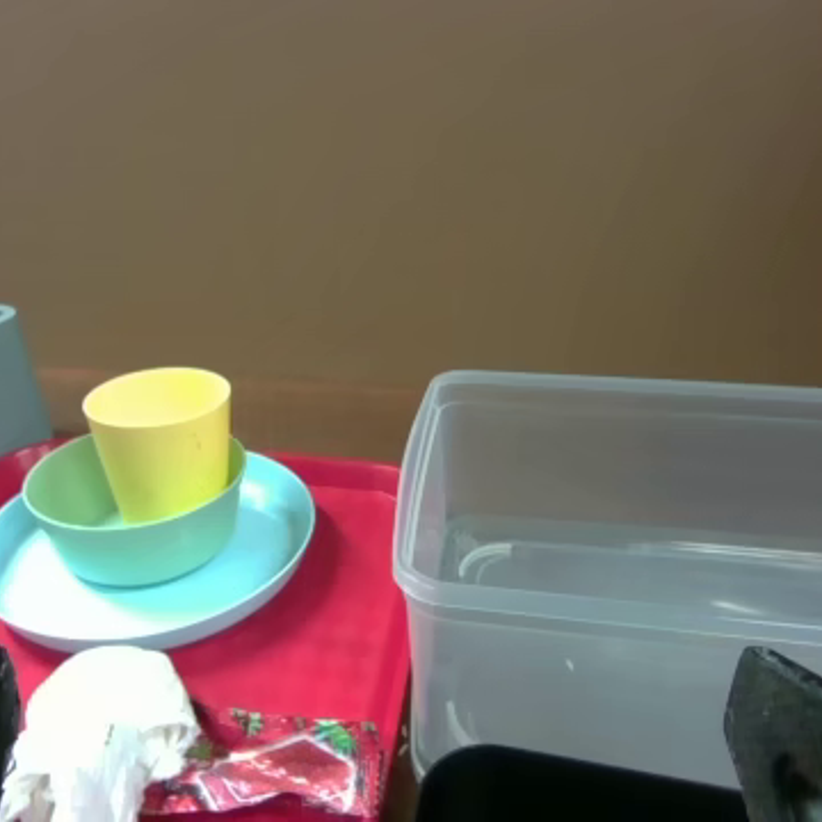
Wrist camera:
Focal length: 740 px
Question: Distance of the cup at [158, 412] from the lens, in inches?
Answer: 15.5 inches

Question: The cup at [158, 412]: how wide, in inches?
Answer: 2.8 inches

